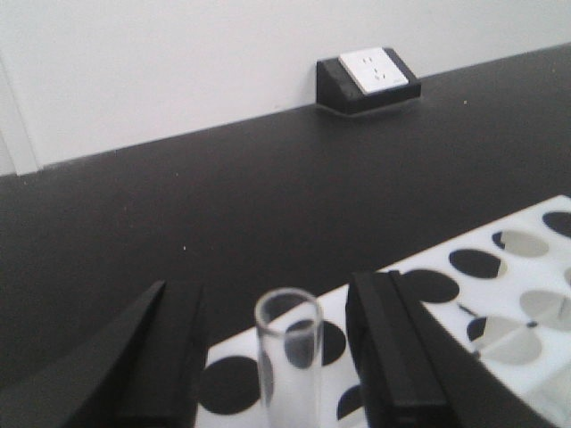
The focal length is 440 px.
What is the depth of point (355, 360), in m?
0.108
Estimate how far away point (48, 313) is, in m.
0.319
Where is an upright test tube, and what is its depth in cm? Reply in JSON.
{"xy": [287, 361], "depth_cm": 9.9}
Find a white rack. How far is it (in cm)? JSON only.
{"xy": [513, 279], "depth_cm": 18.3}
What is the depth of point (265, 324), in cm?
10.0
